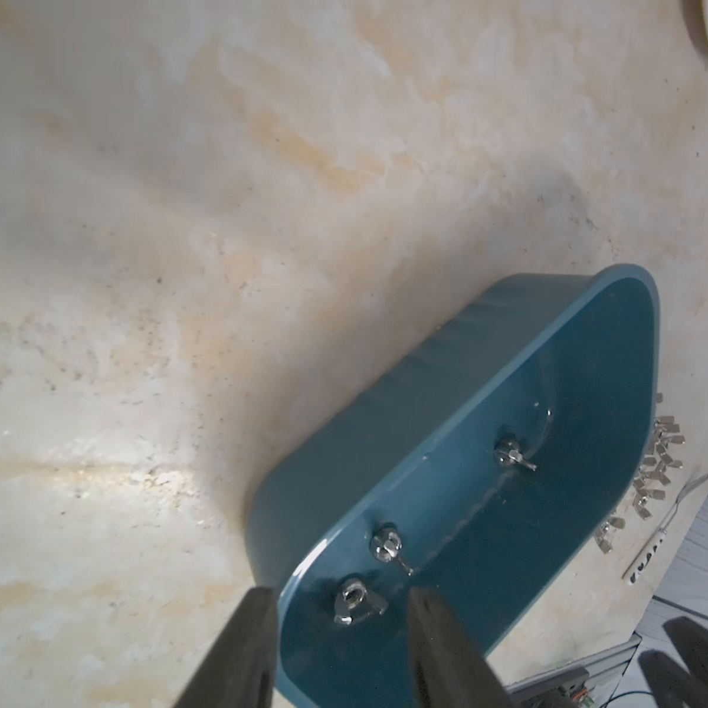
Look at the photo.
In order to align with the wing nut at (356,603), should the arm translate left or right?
Right.

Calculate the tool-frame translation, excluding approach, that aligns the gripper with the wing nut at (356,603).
Right: 17 mm; down: 140 mm.

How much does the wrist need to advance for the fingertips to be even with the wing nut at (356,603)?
94 mm.

